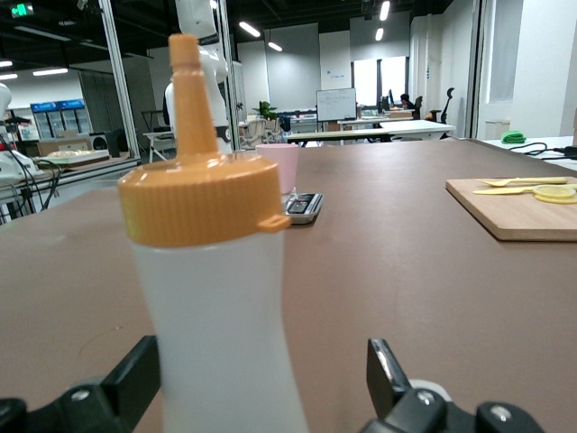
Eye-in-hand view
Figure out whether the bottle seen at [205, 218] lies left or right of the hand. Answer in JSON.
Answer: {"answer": "left"}
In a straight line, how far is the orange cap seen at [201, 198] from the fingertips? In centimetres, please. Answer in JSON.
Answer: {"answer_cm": 9}
